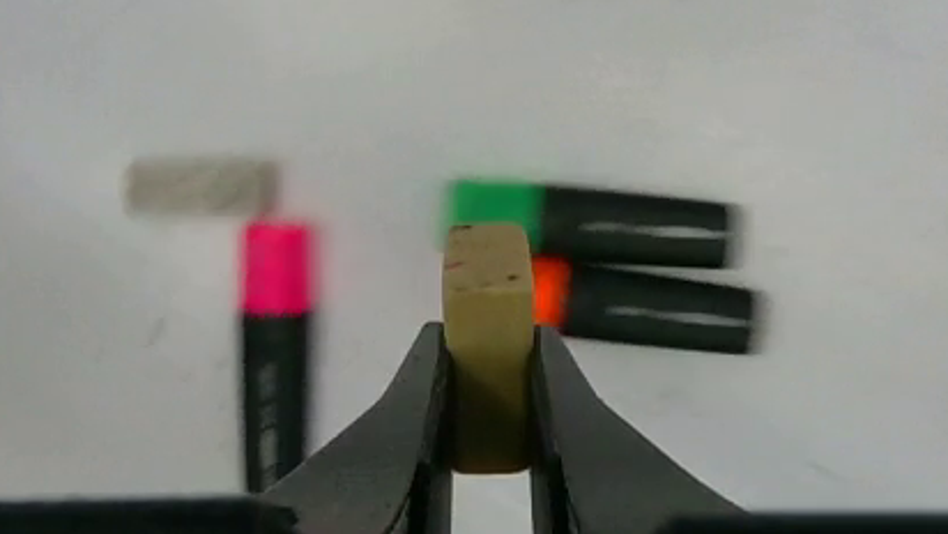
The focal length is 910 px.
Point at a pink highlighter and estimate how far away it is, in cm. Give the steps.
Pixel: (272, 279)
Edge pixels: (242, 356), (309, 356)
Apparent span = 309 - 242 = 67 px
Physical span ≈ 2.5 cm
Distance = focal length × physical span / apparent span = 910 × 2.5 / 67 = 34.0 cm
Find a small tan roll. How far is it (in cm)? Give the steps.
Pixel: (488, 256)
Edge pixels: (487, 224), (487, 473)
Apparent span = 473 - 224 = 249 px
Physical span ≈ 4.0 cm
Distance = focal length × physical span / apparent span = 910 × 4.0 / 249 = 14.6 cm
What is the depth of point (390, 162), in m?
0.335
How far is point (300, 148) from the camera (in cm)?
33.7
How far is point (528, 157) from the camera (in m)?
0.330
